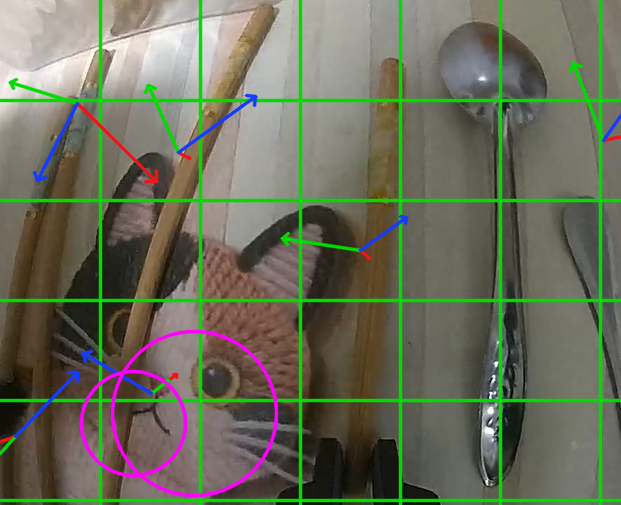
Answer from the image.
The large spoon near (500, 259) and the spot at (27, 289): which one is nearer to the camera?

The large spoon near (500, 259) is closer to the camera.

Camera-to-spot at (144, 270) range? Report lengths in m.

I'd estimate 0.132 m.

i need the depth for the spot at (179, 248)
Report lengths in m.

Maybe 0.132 m.

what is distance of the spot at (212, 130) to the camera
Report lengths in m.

About 0.137 m.

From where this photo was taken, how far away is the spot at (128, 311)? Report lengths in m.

The spot at (128, 311) sits about 0.131 m away.

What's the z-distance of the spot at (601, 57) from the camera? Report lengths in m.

About 0.122 m.

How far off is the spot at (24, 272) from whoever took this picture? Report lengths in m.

Approximately 0.145 m.

